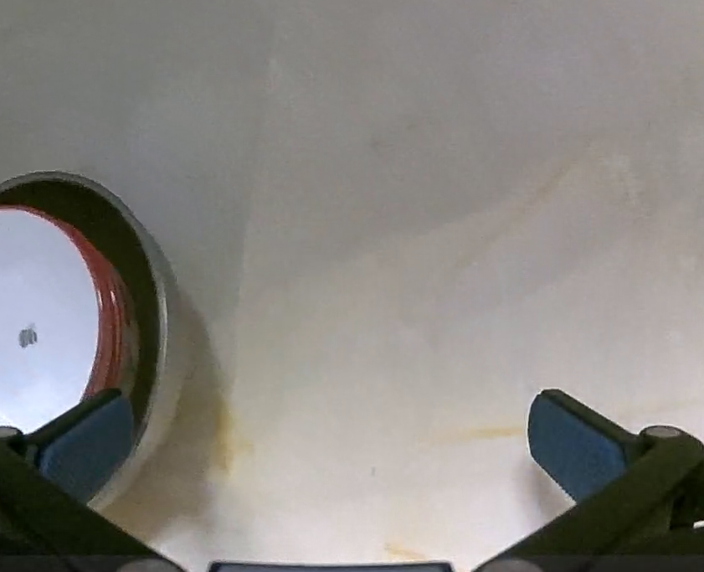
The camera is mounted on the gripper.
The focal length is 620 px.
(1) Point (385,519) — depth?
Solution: The camera sees point (385,519) at a depth of 6.8 inches.
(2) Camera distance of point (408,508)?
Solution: Relative to the camera, point (408,508) sits at a depth of 6.8 inches.
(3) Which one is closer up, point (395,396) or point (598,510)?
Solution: Of point (395,396) and point (598,510), the one in front from the camera's view is point (598,510).
